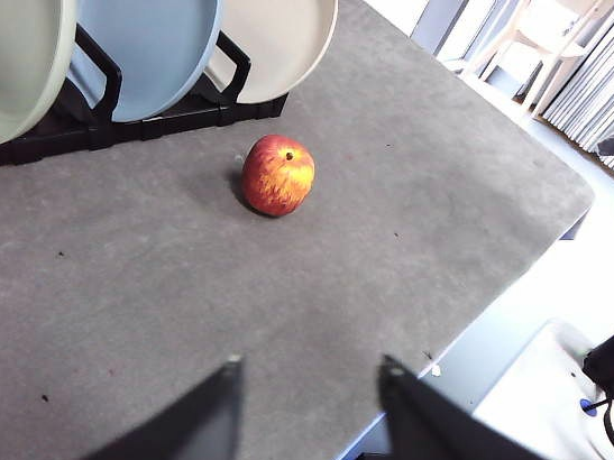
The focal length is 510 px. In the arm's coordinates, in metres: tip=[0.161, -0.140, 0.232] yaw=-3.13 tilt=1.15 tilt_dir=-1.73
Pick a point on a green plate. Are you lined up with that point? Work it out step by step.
Green plate: at (2, 63)
Where the gripper would land if lowered vertically: below the image
Offset right in the image ≈ -0.211 m
Offset up in the image ≈ 0.339 m
Image right, in the arm's axes = (cos(yaw), sin(yaw)) = (cos(-3.13), sin(-3.13)) = (-1.000, -0.012)
Image up, in the arm's axes = (-sin(yaw), cos(yaw)) = (0.012, -1.000)
Move = offset right × image right + offset up × image up = -0.211 × (-1.000, -0.012) + 0.339 × (0.012, -1.000) = (0.215, -0.336) m
Target = tip + move = (0.161, -0.140) + (0.215, -0.336) = (0.376, -0.476) m
Distance to move = √(0.215² + (-0.336)²) = 0.399 m
Lined up (within 0.02 m)? 0.399 ≥ 0.02, so no
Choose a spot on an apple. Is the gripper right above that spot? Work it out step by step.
Apple: at (276, 173)
Where the gripper would land if lowered vertically: below the image
Offset right in the image ≈ 0.029 m
Offset up in the image ≈ 0.325 m
Image right, in the arm's axes = (cos(yaw), sin(yaw)) = (cos(-3.13), sin(-3.13)) = (-1.000, -0.012)
Image up, in the arm's axes = (-sin(yaw), cos(yaw)) = (0.012, -1.000)
Move = offset right × image right + offset up × image up = 0.029 × (-1.000, -0.012) + 0.325 × (0.012, -1.000) = (-0.025, -0.325) m
Target = tip + move = (0.161, -0.140) + (-0.025, -0.325) = (0.136, -0.465) m
Distance to move = √((-0.025)² + (-0.325)²) = 0.326 m
Lined up (within 0.02 m)? 0.326 ≥ 0.02, so no
